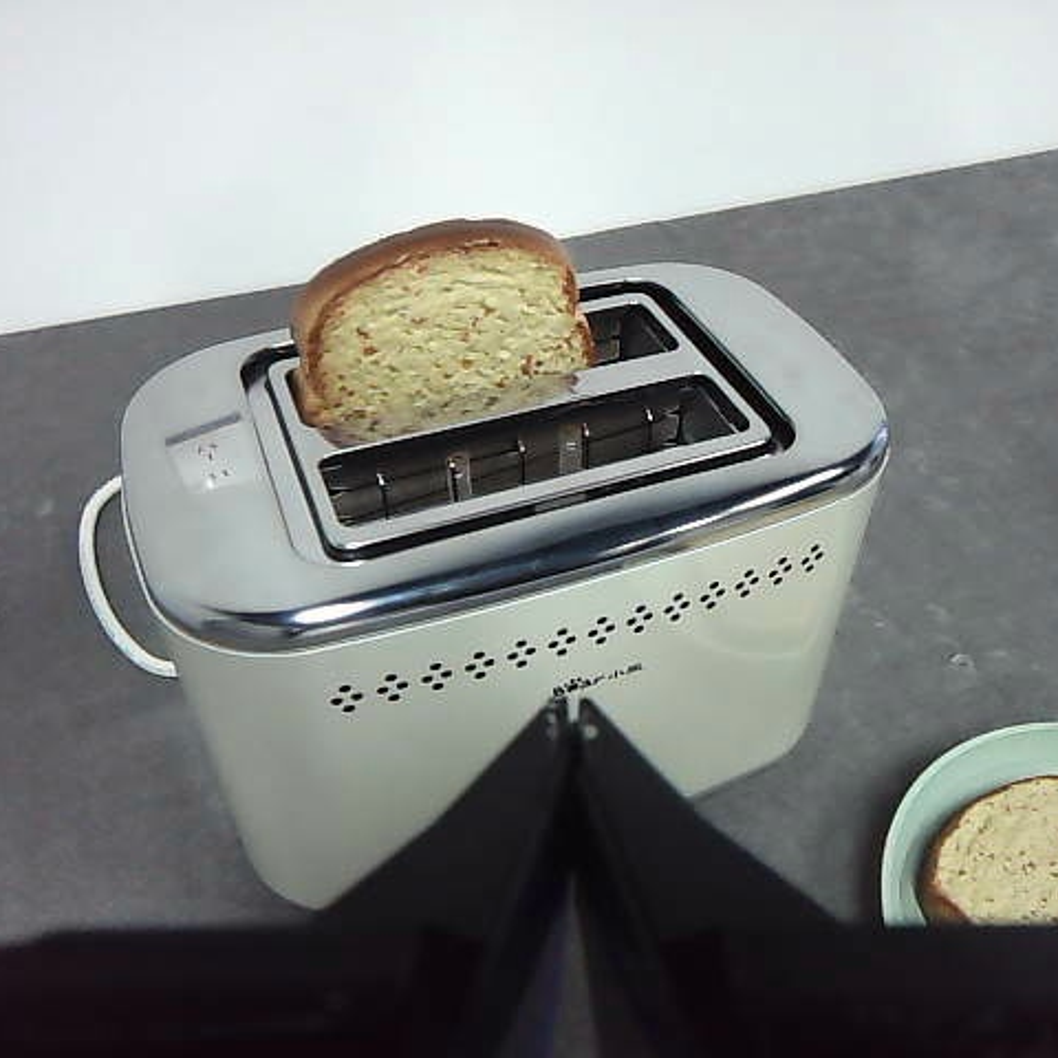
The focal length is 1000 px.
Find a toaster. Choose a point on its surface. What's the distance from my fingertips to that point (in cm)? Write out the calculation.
Where the fingertips would meet: pixel (569, 732), depth ≈ 13.3 cm
Toaster: pixel (633, 541), depth ≈ 30.0 cm
Ahead = object depth - fingertip depth = 30.0 - 13.3 = 16.7 cm
Right of the fingertips ≈ 1.9 cm
Down from the fingertips ≈ -2.4 cm
Straight-line distance = √(ahead² + right² + down²) = √(16.7² + 1.9² + (-2.4)²) = 17.0 cm
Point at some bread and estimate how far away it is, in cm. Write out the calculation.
Position in the image: (448, 320)
Opposite edges: (301, 357), (576, 290)
Size in pixels = √((576 - 301)² + (357 - 290)²) = 283 px
Real size ≈ 9.8 cm
Distance = focal length · real size / size in pixels = 1000 · 9.8 / 283 = 34.6 cm
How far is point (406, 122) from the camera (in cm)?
71.1
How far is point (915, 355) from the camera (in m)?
0.700
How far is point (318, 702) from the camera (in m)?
0.294
